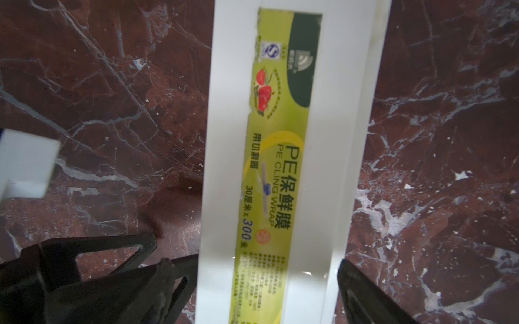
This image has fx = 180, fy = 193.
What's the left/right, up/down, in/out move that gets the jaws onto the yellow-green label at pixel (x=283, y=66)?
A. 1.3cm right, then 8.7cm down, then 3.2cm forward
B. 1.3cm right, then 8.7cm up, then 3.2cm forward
B. 1.3cm right, then 8.7cm up, then 3.2cm forward

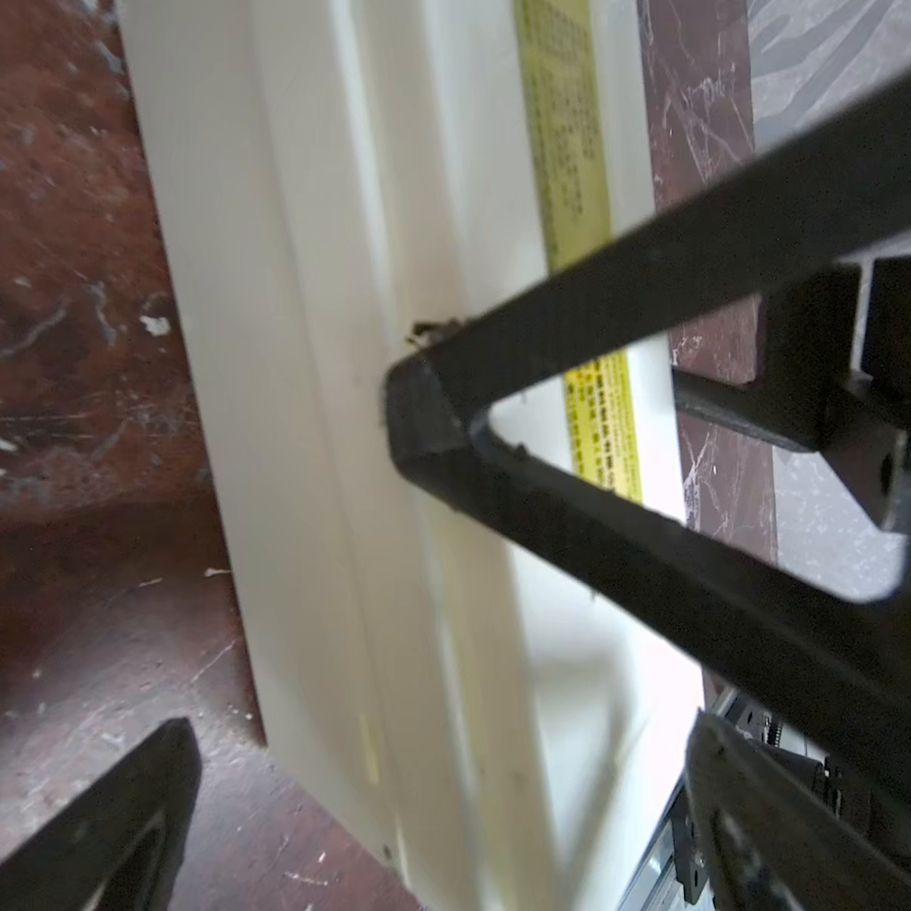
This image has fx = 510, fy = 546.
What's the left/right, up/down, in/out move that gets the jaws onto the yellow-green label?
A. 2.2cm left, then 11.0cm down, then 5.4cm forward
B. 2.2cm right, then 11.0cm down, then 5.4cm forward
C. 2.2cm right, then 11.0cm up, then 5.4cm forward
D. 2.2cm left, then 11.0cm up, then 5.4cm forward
C. 2.2cm right, then 11.0cm up, then 5.4cm forward

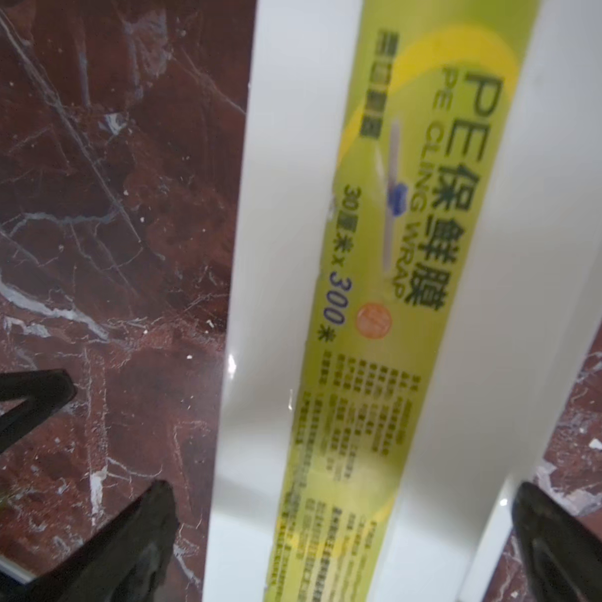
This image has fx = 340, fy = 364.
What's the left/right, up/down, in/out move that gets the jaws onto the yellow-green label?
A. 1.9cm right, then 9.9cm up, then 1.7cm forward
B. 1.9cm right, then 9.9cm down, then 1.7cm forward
A. 1.9cm right, then 9.9cm up, then 1.7cm forward

